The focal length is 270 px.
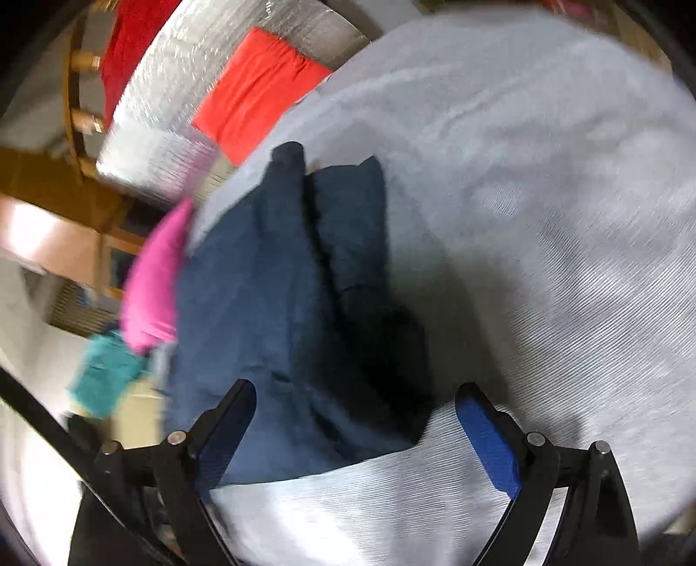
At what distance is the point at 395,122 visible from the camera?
0.20m

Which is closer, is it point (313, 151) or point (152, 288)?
point (313, 151)

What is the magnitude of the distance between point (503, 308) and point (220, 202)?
63.7 centimetres

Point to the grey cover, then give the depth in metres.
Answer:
[543, 261], 0.091 metres

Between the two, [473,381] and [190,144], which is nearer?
[473,381]

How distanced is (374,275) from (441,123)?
0.13m

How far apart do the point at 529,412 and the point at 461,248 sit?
0.271ft

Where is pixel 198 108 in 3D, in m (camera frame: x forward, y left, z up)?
(0.603, 0.518, 0.663)

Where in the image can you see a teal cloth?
(105, 374)

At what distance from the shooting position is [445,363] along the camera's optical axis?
11.6 centimetres

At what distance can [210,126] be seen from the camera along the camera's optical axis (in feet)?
2.07

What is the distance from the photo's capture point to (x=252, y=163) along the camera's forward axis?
1.748 ft

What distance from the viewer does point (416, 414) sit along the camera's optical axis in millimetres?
117

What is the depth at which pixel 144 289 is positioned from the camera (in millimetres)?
515

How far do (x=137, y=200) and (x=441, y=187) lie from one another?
1202 millimetres

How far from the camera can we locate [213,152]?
77.6 cm

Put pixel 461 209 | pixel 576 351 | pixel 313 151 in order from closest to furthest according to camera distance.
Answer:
pixel 576 351 → pixel 461 209 → pixel 313 151

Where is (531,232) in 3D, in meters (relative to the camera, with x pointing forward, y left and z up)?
(0.099, -0.081, 0.033)

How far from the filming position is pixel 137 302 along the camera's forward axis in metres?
0.51
